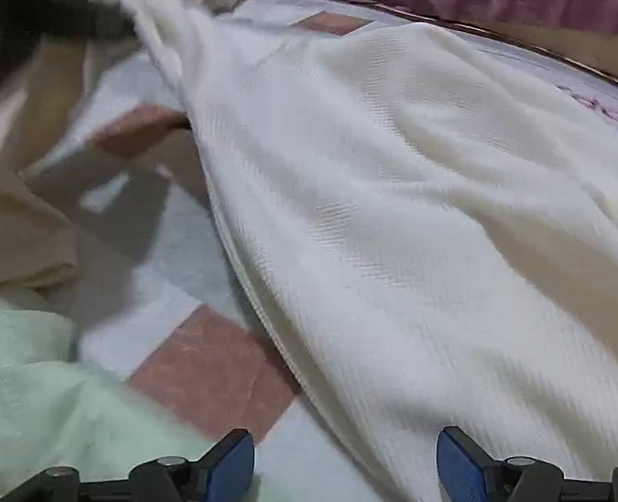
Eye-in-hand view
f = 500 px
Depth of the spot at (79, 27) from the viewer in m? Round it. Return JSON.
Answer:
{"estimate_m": 0.21}
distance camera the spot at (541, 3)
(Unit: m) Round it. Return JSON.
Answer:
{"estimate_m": 0.45}
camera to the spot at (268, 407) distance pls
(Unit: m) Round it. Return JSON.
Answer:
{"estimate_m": 0.21}
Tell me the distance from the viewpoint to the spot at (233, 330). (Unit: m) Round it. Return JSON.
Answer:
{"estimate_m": 0.24}
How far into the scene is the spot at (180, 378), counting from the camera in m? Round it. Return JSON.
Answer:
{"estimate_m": 0.22}
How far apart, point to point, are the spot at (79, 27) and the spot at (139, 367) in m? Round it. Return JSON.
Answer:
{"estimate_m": 0.17}
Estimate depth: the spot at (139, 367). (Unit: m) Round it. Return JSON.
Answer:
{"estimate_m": 0.22}
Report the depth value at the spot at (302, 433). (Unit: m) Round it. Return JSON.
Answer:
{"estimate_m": 0.20}
